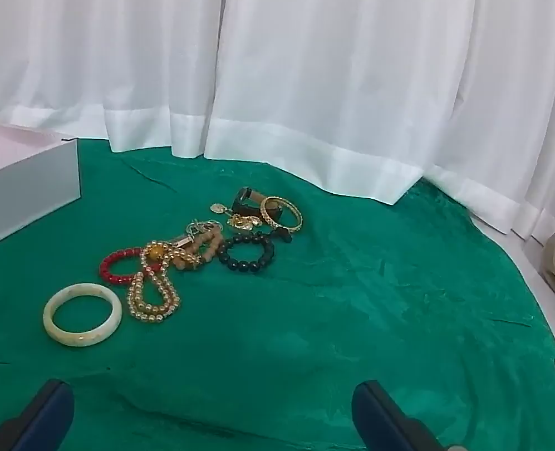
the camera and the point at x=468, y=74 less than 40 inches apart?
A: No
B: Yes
B
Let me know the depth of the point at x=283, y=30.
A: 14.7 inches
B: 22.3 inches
B
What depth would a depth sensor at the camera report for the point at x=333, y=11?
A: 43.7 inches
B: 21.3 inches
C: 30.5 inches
B
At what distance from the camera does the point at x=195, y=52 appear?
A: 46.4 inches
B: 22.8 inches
B
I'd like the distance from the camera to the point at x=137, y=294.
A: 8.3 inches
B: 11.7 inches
B
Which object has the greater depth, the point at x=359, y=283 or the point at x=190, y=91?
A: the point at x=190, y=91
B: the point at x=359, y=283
A
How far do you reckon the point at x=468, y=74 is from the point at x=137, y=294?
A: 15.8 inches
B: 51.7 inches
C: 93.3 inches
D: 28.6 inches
D
